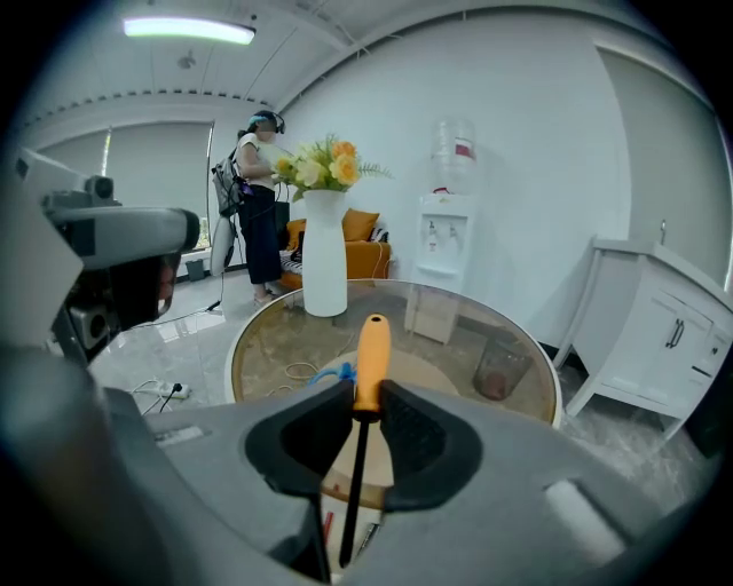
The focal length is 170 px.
In terms of depth, which comes first from the camera: the screwdriver @ (x=369, y=361) or the spot at (x=222, y=402)?
screwdriver @ (x=369, y=361)

Estimate the camera's range to the spot at (x=238, y=245). Report lengths in mm. Digits only.
2438

depth check: the spot at (x=244, y=210) vs the spot at (x=472, y=212), which is farther
spot at (x=244, y=210)

Give the depth of the spot at (x=416, y=139) relative to the camera. Report lengths in mm. Digits only.
1017

Please report the distance between the lens and the spot at (x=387, y=260). Report lengths in mm. Digits only.
1395

how far is it the spot at (x=387, y=260) to the screwdriver @ (x=369, y=361)
Report lengths in mm. Digits only.
1331

The spot at (x=472, y=212) to the spot at (x=420, y=266), how far? Report lengths in mm. Digits only.
390

